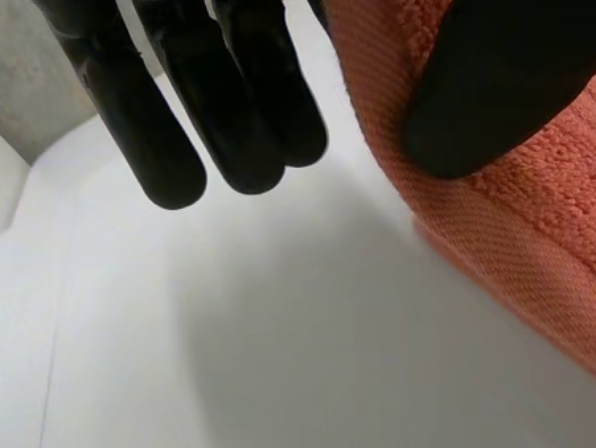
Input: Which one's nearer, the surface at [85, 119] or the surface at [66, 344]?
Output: That's the surface at [66, 344].
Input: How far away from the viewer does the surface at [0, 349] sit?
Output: Approximately 27.1 centimetres.
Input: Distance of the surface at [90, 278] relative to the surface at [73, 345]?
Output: approx 4.7 centimetres
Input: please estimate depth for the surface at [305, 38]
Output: 41.0 centimetres from the camera.
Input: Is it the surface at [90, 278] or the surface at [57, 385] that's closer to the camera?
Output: The surface at [57, 385] sits closer.
